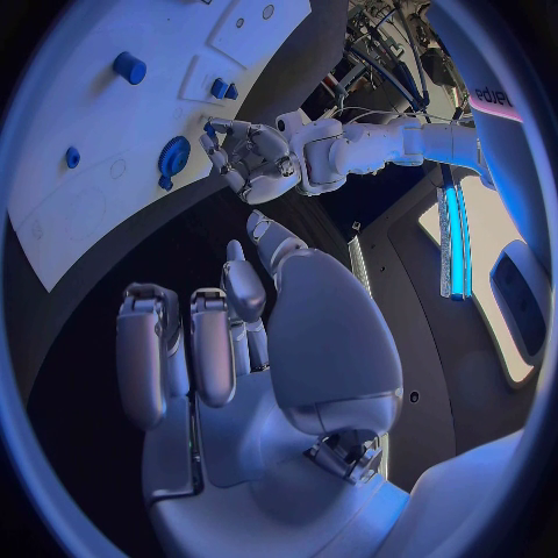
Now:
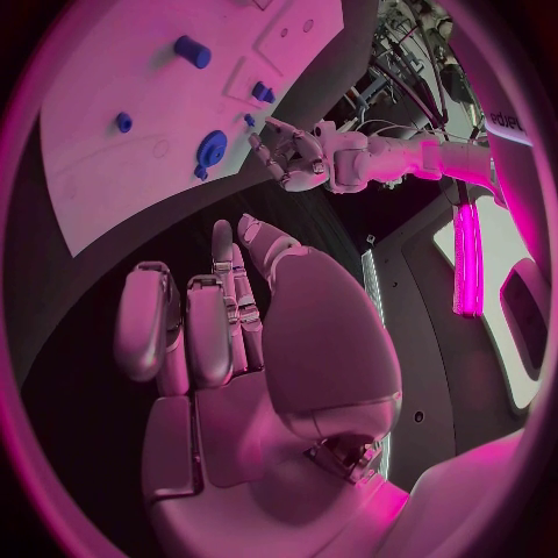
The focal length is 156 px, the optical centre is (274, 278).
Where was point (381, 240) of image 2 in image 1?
[367, 225]
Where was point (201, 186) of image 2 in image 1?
[168, 196]
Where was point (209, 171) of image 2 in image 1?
[174, 180]
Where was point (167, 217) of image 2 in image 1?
[138, 232]
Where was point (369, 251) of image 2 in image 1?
[355, 238]
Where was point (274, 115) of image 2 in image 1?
[241, 112]
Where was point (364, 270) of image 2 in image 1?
[351, 257]
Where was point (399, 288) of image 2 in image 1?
[387, 273]
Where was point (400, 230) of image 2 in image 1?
[385, 215]
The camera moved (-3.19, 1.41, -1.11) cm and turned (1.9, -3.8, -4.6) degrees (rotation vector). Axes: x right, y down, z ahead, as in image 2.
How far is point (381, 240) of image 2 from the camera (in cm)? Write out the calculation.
Same point in image 1: (367, 225)
Lens distortion: too large to triangulate
Depth ≈ 253.8 cm
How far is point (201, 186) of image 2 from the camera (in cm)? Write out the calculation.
Same point in image 1: (168, 196)
Lens distortion: too large to triangulate
Depth ≈ 31.4 cm
